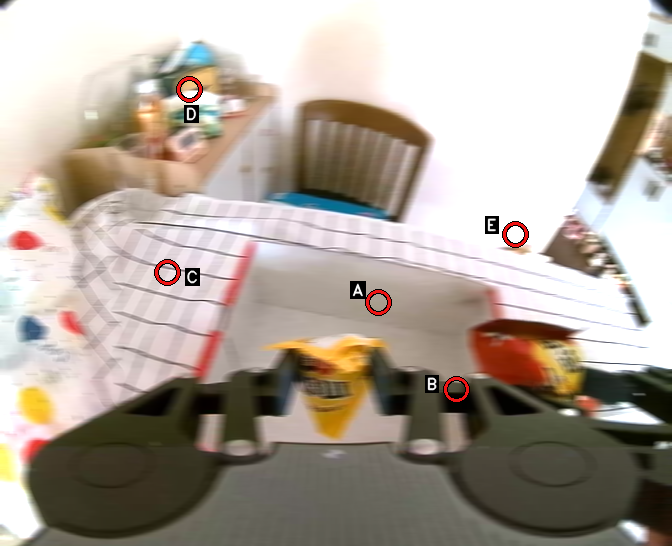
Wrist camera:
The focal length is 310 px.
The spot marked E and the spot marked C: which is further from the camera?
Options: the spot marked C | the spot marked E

the spot marked E

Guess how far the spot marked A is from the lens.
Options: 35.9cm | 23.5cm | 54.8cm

35.9cm

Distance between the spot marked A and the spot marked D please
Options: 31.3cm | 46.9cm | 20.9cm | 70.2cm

70.2cm

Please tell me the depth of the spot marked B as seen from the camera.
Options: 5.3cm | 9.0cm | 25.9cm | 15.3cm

9.0cm

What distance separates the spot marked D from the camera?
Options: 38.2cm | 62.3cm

62.3cm

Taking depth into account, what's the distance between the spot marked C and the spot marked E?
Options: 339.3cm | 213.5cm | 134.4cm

134.4cm

